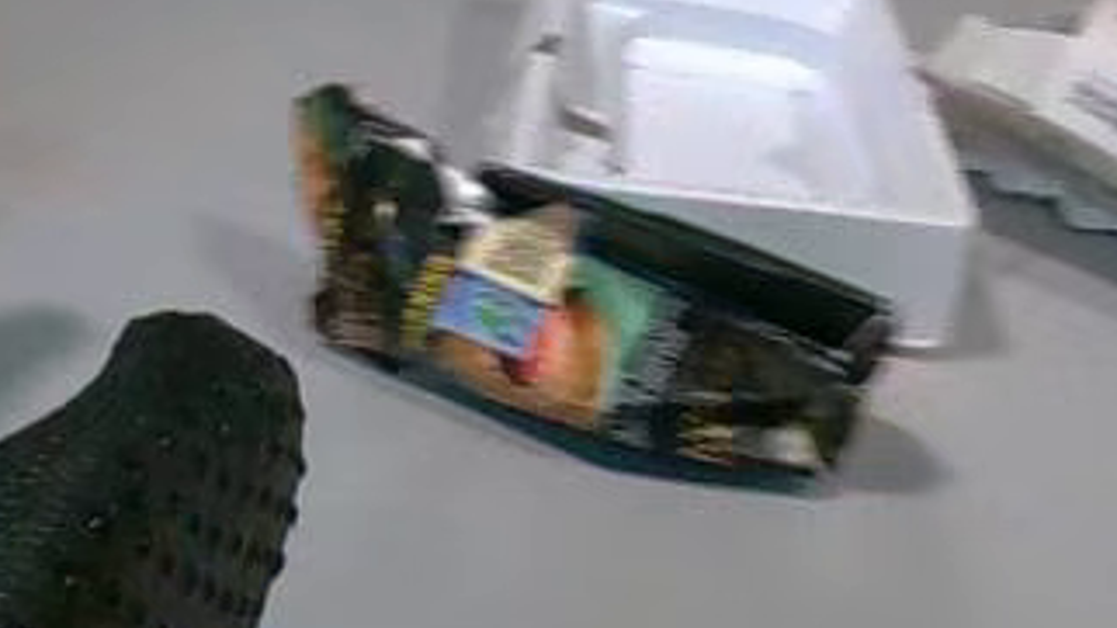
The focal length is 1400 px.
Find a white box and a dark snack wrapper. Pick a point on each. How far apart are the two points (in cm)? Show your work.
White box: pixel (726, 91), depth ≈ 39.8 cm
Dark snack wrapper: pixel (563, 307), depth ≈ 25.9 cm
Difference across the image ≈ 6.9 cm
Depth difference = 39.8 - 25.9 = 13.9 cm
Total distance = sqrt(difference across the image^2 + depth difference^2) = sqrt(6.9^2 + 13.9^2) = 15.5 cm
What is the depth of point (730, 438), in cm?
25.5
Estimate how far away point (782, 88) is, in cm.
40.6
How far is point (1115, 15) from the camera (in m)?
0.339
